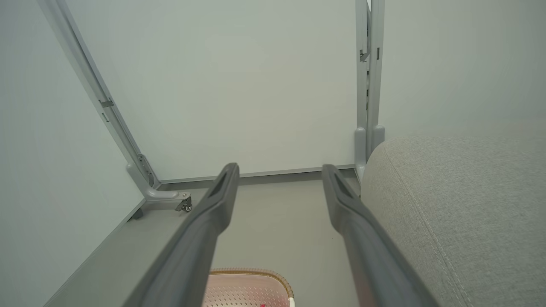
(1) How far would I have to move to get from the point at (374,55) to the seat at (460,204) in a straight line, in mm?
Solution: approximately 554 mm
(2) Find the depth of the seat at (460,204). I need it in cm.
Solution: approximately 26.2 cm
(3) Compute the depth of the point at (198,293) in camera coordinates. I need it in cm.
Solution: approximately 6.4 cm
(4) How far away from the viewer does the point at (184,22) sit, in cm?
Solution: approximately 68.2 cm
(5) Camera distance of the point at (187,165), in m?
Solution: approximately 0.972 m
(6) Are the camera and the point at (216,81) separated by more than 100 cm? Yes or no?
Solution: no
